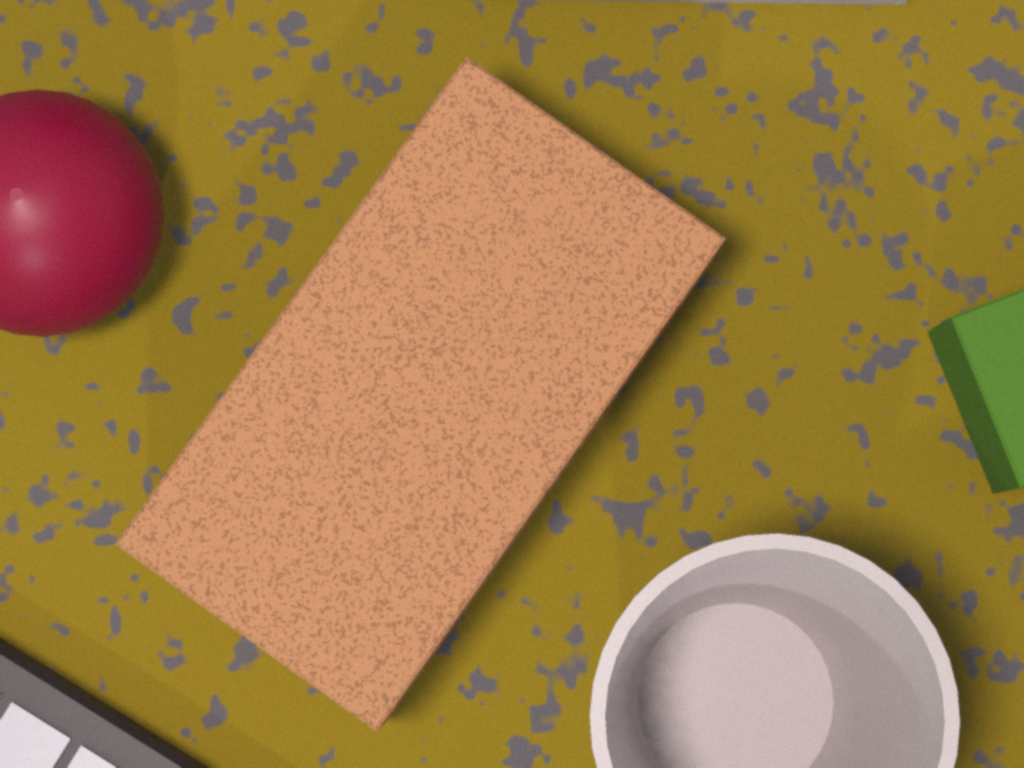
estimated depth of the ball at <71, 213>	570 millimetres
the box at <421, 394> depth (from camera)	569 millimetres
the point at <103, 248> depth value	576 millimetres
